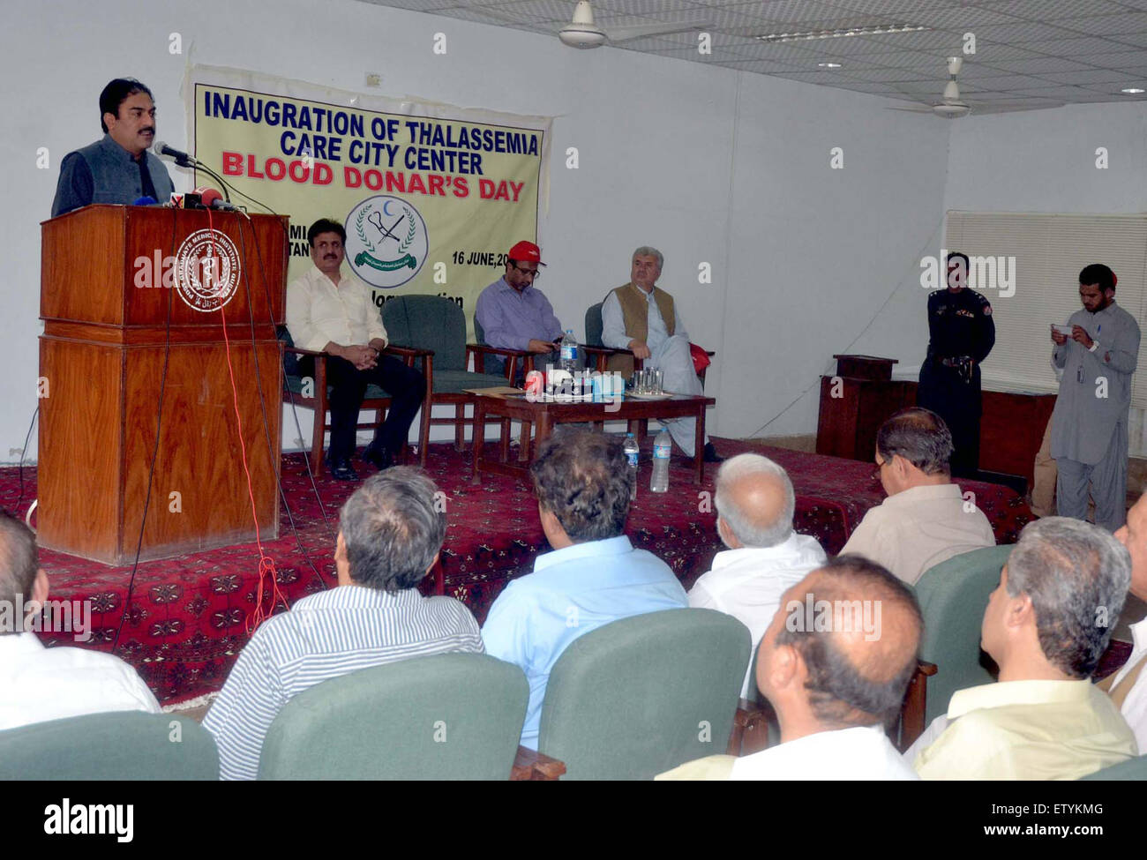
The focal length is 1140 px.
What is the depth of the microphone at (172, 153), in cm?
325.5
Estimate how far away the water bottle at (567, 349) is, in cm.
569.1
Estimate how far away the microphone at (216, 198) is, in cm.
339.6
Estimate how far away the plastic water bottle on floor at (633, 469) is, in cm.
501.0
